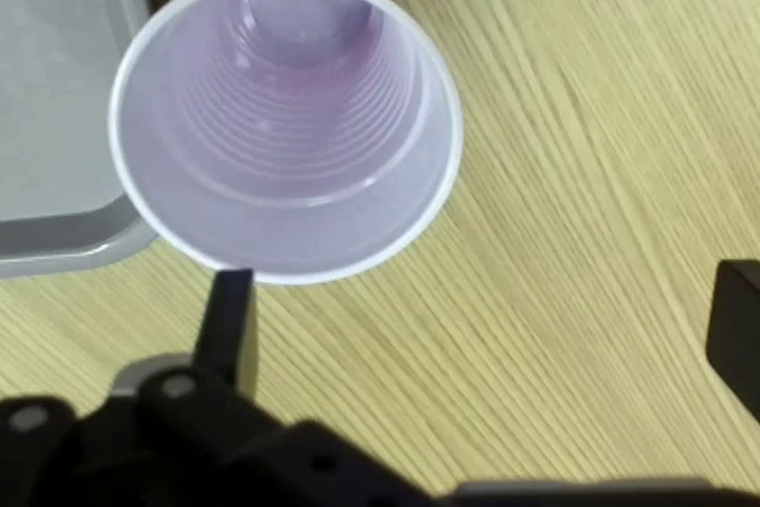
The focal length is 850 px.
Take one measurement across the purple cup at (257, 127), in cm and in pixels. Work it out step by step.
Real span ≈ 9.1 cm
Edge pixels: (110, 127), (462, 127)
Apparent span = 462 - 110 = 352 px
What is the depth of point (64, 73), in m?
0.335
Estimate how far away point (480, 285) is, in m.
0.396
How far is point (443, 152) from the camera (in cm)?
23.1
